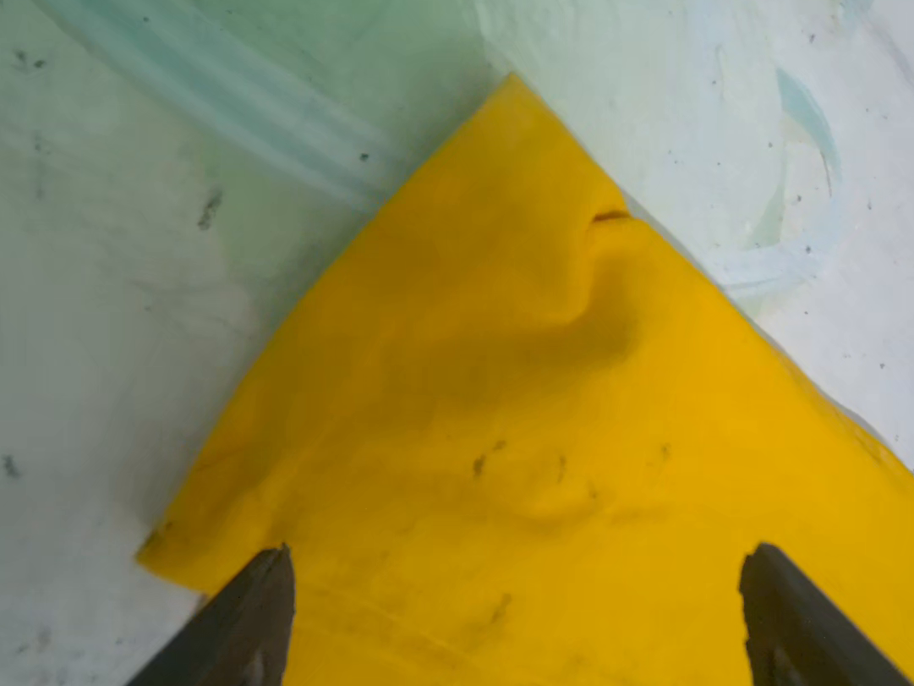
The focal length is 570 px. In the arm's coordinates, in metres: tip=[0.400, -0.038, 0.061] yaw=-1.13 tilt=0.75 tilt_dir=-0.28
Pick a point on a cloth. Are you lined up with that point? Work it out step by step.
Cloth: pixel (521, 438)
Spot straight below the gripper: (423, 515)
Gap right in the image ~ 0.025 m
Gap up in the image ~ 0.013 m
Image right, in the arm's axes = (cos(yaw), sin(yaw)) = (cos(-1.13), sin(-1.13)) = (0.427, -0.904)
Image up, in the arm's axes = (-sin(yaw), cos(yaw)) = (0.904, 0.427)
Move = gap right * image right + gap up * image up = 0.025 * (0.427, -0.904) + 0.013 * (0.904, 0.427) = (0.022, -0.017) m
Goal = tip + move = (0.400, -0.038) + (0.022, -0.017) = (0.422, -0.055) m
Length of the move = sqrt(0.022**2 + (-0.017)**2) = 0.028 m
Lined up (within 0.02 m)? 0.028 >= 0.02, so no
